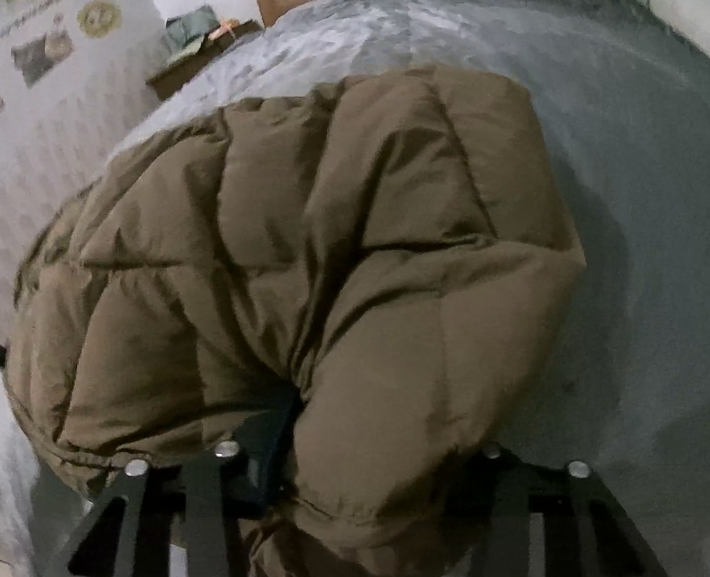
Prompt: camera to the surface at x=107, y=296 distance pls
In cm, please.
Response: Approximately 10.6 cm

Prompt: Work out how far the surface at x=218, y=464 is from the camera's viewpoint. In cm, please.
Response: Approximately 6.4 cm

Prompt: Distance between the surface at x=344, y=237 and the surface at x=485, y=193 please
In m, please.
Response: Approximately 0.051 m

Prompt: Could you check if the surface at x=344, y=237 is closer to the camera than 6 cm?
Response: No

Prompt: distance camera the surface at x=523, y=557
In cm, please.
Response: Approximately 3.7 cm

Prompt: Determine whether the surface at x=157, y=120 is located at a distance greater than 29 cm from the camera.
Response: Yes

